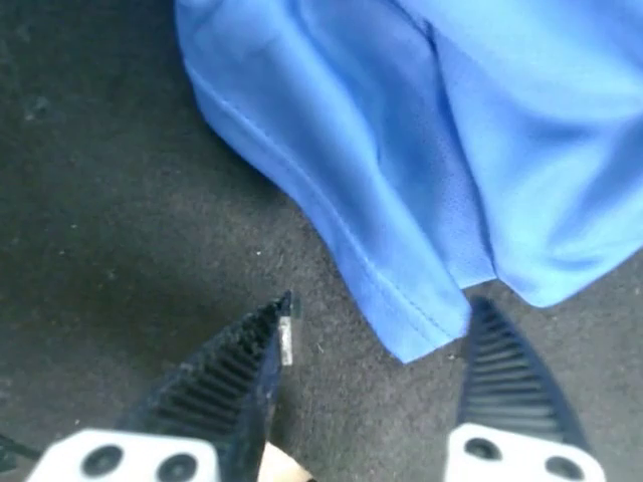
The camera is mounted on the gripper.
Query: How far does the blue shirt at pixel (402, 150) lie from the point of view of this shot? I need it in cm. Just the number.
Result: 14.7
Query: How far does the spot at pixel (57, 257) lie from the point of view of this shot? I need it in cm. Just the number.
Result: 16.2
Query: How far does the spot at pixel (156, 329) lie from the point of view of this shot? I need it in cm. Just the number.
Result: 17.1
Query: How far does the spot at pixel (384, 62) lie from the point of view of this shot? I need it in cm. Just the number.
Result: 13.8
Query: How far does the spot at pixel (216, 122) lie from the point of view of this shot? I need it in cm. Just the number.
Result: 14.2
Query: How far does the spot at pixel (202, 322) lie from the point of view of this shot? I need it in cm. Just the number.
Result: 17.0
